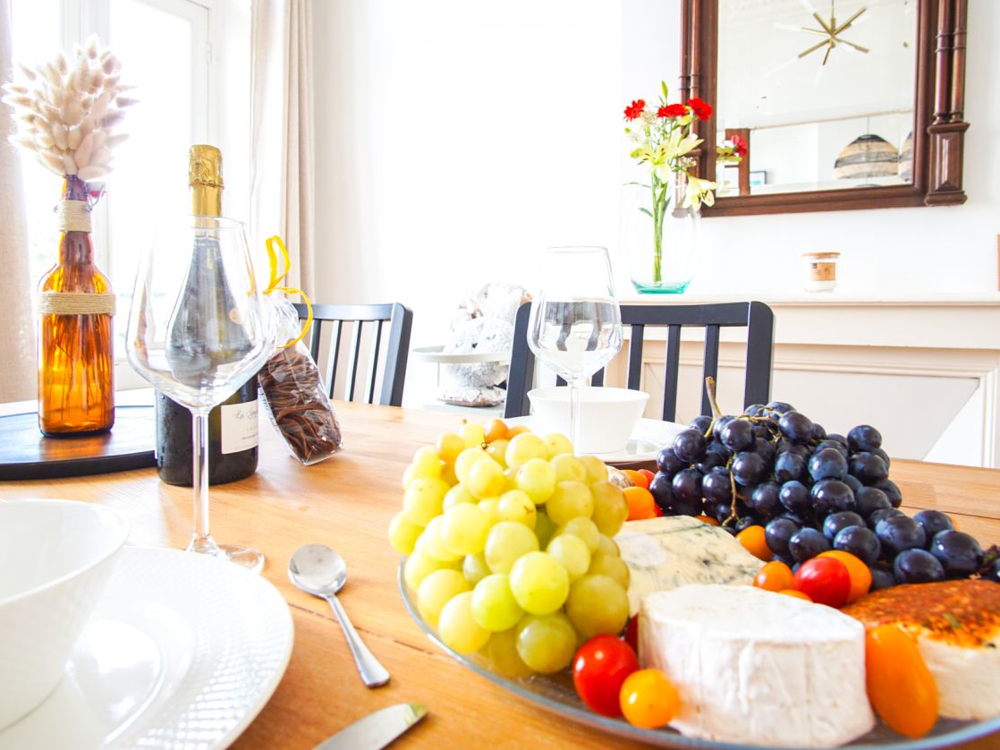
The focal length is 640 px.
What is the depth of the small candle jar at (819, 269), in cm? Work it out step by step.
Endpoints: (821, 251), (821, 292)
Actual span: about 13.8 cm
Span in the image = 292 - 251 = 41 px
Distance from the camera = focal length * actual span / span in the image = 640 * 13.8 / 41 = 215.4 cm
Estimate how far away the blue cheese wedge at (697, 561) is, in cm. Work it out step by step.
Endpoints: (628, 596), (762, 562)
Actual span: about 7.8 cm
Span in the image = sqrt((762 - 628)^2 + (596 - 562)^2) = 138 px
Distance from the camera = focal length * actual span / span in the image = 640 * 7.8 / 138 = 36.2 cm
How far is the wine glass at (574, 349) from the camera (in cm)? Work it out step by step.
Endpoints: (576, 245), (576, 453)
Actual span: about 22.5 cm
Span in the image = 453 - 245 = 208 px
Distance from the camera = focal length * actual span / span in the image = 640 * 22.5 / 208 = 69.2 cm
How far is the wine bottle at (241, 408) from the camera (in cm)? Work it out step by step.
Endpoints: (211, 145), (211, 484)
Actual span: about 38.6 cm
Span in the image = 484 - 145 = 339 px
Distance from the camera = focal length * actual span / span in the image = 640 * 38.6 / 339 = 72.9 cm
